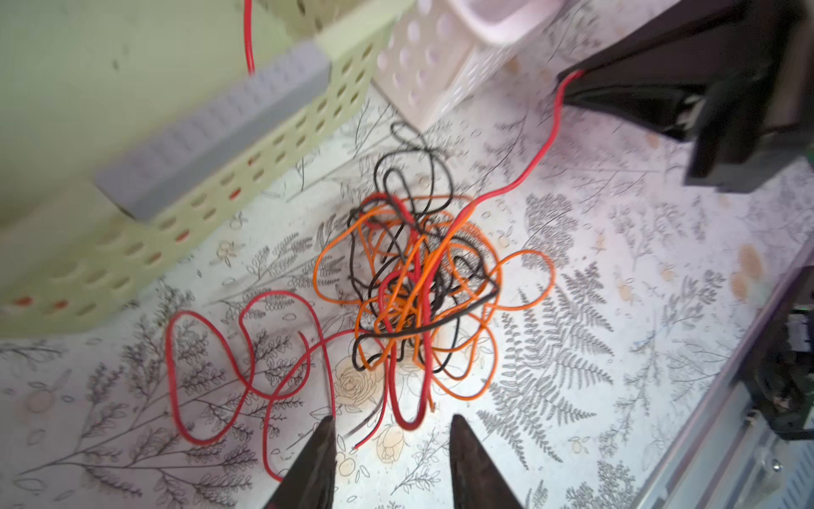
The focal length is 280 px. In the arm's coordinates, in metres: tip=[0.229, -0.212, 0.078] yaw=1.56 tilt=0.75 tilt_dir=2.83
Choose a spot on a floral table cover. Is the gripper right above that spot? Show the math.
Floral table cover: at (671, 257)
Going straight down, the gripper lands at: (357, 393)
Error right in the picture ≈ 0.292 m
Error up in the picture ≈ 0.096 m
Picture right, in the arm's axes = (cos(yaw), sin(yaw)) = (cos(1.56), sin(1.56)) = (0.011, 1.000)
Picture up, in the arm's axes = (-sin(yaw), cos(yaw)) = (-1.000, 0.011)
Move = error right * picture right + error up * picture up = 0.292 * (0.011, 1.000) + 0.096 * (-1.000, 0.011) = (-0.093, 0.293) m
Goal = tip + move = (0.229, -0.212) + (-0.093, 0.293) = (0.136, 0.081) m
Length of the move = sqrt((-0.093)^2 + 0.293^2) = 0.307 m
Lined up (within 0.02 m)? 0.307 >= 0.02, so no
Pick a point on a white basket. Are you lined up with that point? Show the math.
White basket: at (453, 41)
Going straight down, the gripper lands at: (357, 393)
Error right in the picture ≈ 0.032 m
Error up in the picture ≈ 0.161 m
Picture right, in the arm's axes = (cos(yaw), sin(yaw)) = (cos(1.56), sin(1.56)) = (0.011, 1.000)
Picture up, in the arm's axes = (-sin(yaw), cos(yaw)) = (-1.000, 0.011)
Move = error right * picture right + error up * picture up = 0.032 * (0.011, 1.000) + 0.161 * (-1.000, 0.011) = (-0.161, 0.034) m
Goal = tip + move = (0.229, -0.212) + (-0.161, 0.034) = (0.068, -0.178) m
Length of the move = sqrt((-0.161)^2 + 0.034^2) = 0.165 m
Lined up (within 0.02 m)? 0.165 >= 0.02, so no
